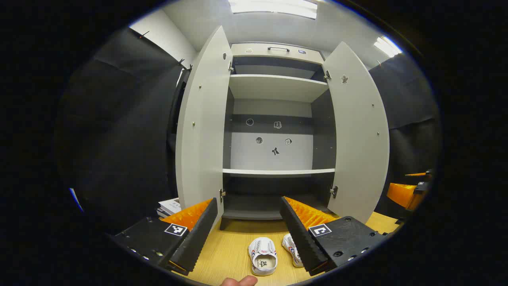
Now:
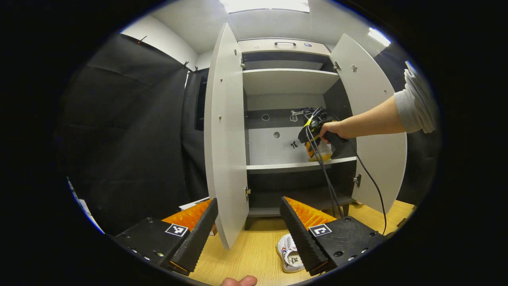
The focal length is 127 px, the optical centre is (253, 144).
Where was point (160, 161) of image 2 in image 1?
[144, 156]
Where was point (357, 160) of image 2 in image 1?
[335, 172]
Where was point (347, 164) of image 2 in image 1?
[325, 175]
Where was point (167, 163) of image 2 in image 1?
[151, 159]
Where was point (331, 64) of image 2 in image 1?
[322, 73]
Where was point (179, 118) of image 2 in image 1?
[167, 116]
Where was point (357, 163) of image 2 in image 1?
[335, 175]
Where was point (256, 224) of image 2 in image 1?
[231, 225]
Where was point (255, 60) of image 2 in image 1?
[246, 64]
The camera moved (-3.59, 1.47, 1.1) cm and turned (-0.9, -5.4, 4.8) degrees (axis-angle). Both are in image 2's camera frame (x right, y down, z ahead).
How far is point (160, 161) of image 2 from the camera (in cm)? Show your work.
In image 1: (144, 156)
Lens distortion: too large to triangulate
Estimated depth: about 67.9 cm
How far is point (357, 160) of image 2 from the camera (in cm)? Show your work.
In image 1: (335, 172)
Lens distortion: too large to triangulate
Estimated depth: about 36.3 cm
